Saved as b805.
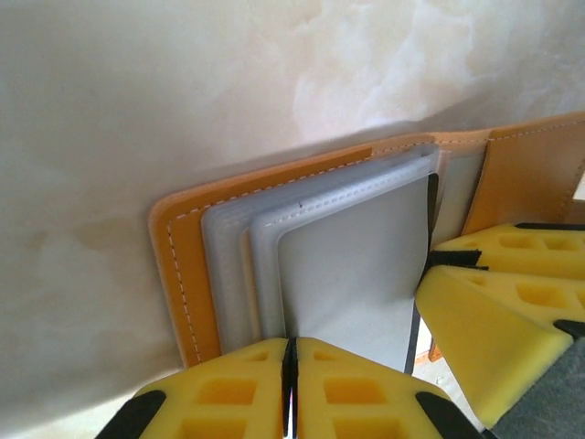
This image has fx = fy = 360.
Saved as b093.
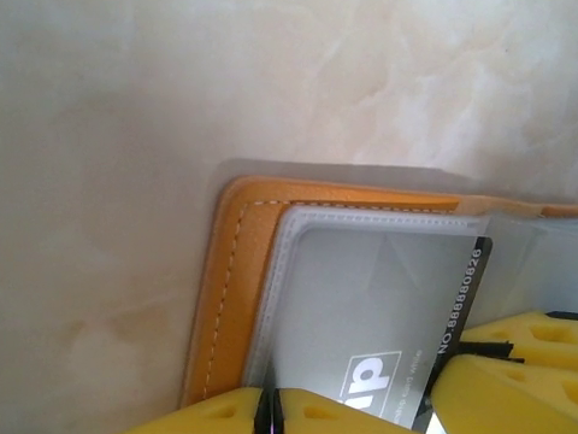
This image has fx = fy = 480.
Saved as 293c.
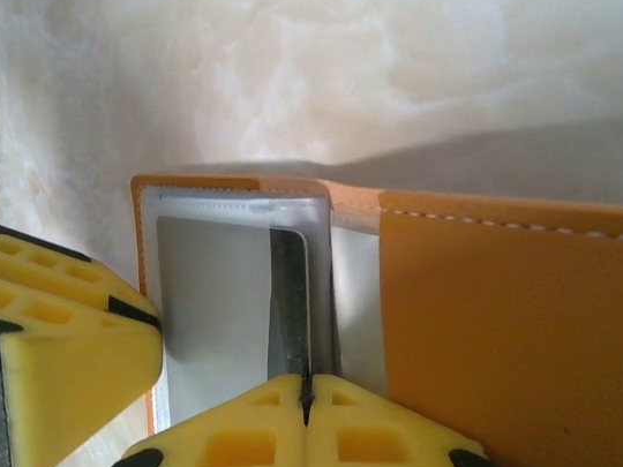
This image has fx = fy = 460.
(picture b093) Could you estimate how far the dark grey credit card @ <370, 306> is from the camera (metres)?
0.097 metres.

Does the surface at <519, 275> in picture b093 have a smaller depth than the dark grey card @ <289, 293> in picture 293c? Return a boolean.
False

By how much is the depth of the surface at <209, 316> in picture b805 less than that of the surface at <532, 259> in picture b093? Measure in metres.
0.047 metres.

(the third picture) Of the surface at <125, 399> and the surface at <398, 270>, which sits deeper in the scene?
The surface at <125, 399>.

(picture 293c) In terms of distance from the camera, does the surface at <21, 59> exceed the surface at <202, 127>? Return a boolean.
True

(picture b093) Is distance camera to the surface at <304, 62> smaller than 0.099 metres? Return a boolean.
True

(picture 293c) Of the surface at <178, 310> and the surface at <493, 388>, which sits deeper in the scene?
The surface at <178, 310>.

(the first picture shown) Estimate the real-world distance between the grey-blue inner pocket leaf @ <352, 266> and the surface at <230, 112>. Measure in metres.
0.052 metres.

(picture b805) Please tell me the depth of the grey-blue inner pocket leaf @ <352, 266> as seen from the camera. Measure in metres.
0.097 metres.

